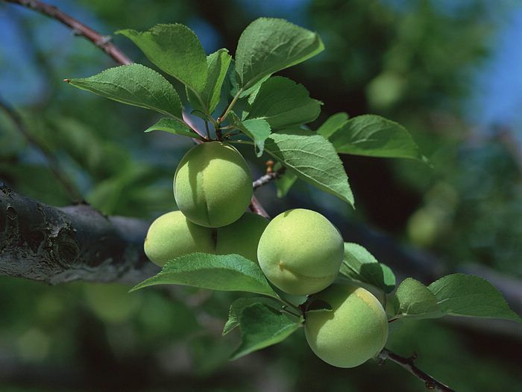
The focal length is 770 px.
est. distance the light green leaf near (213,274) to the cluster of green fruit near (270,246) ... 3 centimetres
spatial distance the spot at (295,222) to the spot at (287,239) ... 1 centimetre
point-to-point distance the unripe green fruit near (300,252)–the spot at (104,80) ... 11 centimetres
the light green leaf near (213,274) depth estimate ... 29 centimetres
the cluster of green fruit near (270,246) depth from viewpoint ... 31 centimetres
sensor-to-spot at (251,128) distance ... 31 centimetres
